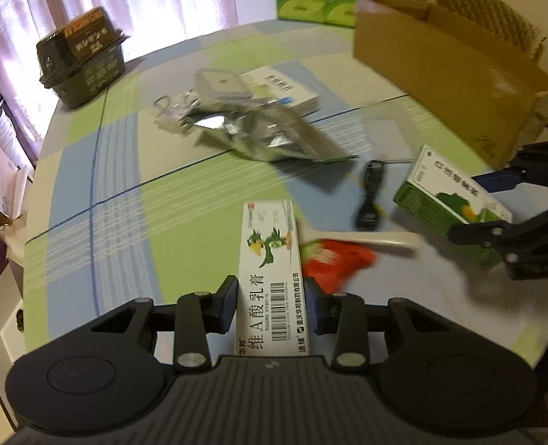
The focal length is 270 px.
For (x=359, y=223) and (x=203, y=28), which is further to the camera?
(x=203, y=28)

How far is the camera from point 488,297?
7.41 inches

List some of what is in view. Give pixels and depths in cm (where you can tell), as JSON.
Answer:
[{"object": "red packet", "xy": [336, 257], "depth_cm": 20.4}, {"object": "open cardboard box", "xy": [442, 85], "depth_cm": 28.5}, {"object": "black cable", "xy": [371, 195]}, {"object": "black container", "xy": [80, 53], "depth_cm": 32.2}, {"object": "silver foil pouch", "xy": [263, 133], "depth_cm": 25.9}, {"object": "small lidded tub", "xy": [219, 82], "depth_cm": 30.1}]

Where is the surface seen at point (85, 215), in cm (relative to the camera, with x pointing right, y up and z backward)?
(-22.2, 0.7, -26.5)

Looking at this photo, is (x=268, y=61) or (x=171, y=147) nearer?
(x=171, y=147)

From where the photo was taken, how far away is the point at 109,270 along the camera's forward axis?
22.8 cm

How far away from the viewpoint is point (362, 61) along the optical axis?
410mm

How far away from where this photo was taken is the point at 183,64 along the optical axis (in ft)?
1.451

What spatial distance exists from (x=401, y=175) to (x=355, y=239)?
0.107 meters

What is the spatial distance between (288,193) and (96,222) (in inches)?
8.50

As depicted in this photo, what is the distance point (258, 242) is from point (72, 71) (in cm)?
47.3

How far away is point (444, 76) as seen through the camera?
0.891ft

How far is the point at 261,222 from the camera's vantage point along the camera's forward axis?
6.92 inches

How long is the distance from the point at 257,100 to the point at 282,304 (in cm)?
19.7

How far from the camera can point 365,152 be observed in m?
0.291

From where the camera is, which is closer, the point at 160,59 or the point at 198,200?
the point at 198,200

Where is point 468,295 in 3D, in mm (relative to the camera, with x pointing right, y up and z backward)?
(174, -67, -193)

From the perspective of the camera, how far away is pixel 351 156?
0.879ft
